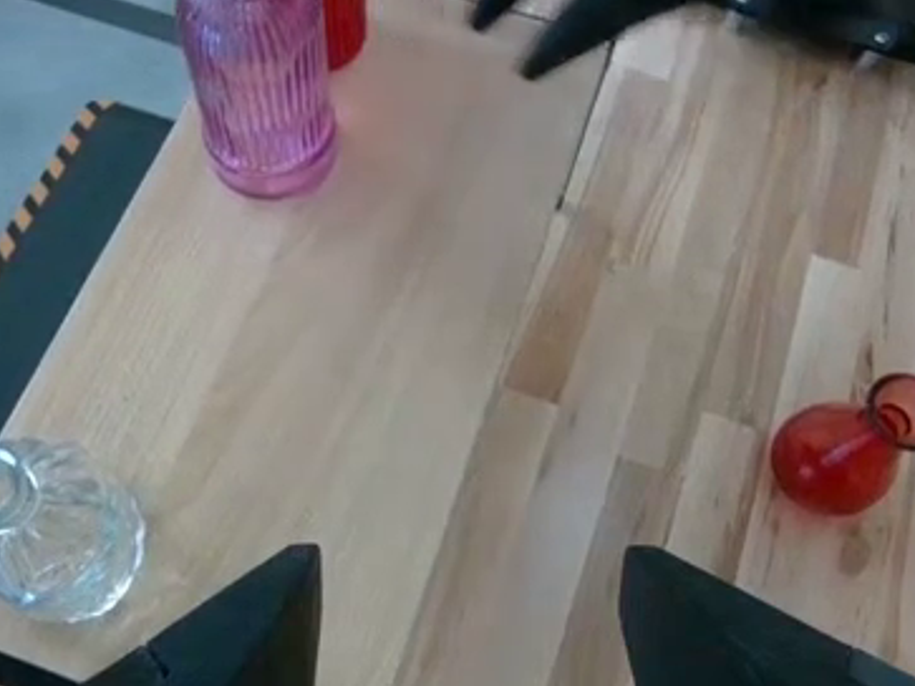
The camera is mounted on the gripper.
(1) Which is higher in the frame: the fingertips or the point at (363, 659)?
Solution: The fingertips are higher in the frame.
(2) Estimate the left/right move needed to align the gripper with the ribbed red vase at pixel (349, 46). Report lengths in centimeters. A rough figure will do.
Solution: Lining my fingers up with the ribbed red vase at pixel (349, 46) takes a sideways move of 4 cm left.
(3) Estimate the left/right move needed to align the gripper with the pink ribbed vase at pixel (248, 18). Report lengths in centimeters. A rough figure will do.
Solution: Lining my fingers up with the pink ribbed vase at pixel (248, 18) takes a sideways move of 7 cm left.
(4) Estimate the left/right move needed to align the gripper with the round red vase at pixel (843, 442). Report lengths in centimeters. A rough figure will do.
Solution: Lining my fingers up with the round red vase at pixel (843, 442) takes a sideways move of 23 cm right.
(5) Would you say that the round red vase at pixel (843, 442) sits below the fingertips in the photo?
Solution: No.
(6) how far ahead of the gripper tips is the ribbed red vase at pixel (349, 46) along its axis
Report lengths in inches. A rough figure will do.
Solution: Ignoring sideways offset, the ribbed red vase at pixel (349, 46) is ahead of the fingertips along the gripper's axis by 14 in.
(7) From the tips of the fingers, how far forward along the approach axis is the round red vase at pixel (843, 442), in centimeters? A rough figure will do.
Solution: For the fingertips to be even with the round red vase at pixel (843, 442), the arm must advance 33 cm.
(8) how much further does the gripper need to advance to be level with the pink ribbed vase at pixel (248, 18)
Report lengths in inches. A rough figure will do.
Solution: The forward distance from the fingertips along the gripper's pointing direction to the pink ribbed vase at pixel (248, 18) is 10 in.
